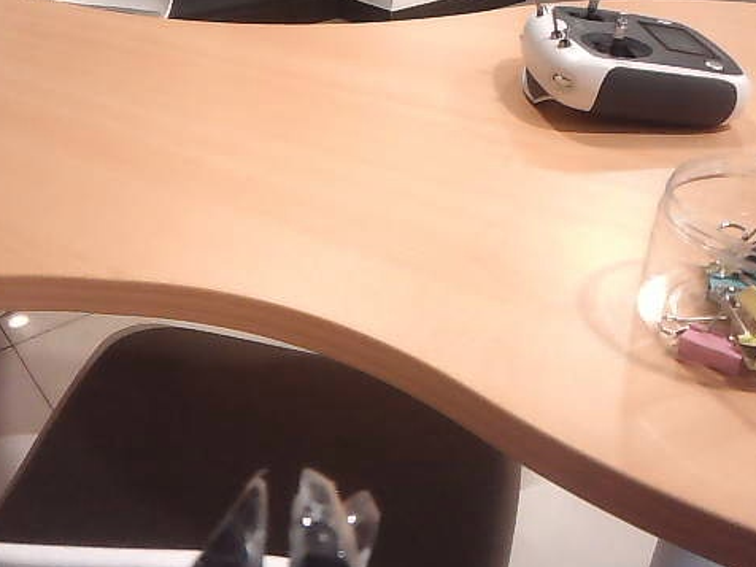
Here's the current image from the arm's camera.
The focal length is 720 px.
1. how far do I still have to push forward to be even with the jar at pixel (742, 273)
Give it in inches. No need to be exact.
7 in
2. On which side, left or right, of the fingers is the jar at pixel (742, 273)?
Right
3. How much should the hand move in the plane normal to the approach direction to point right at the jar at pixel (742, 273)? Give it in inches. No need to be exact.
7 in right; 3 in down
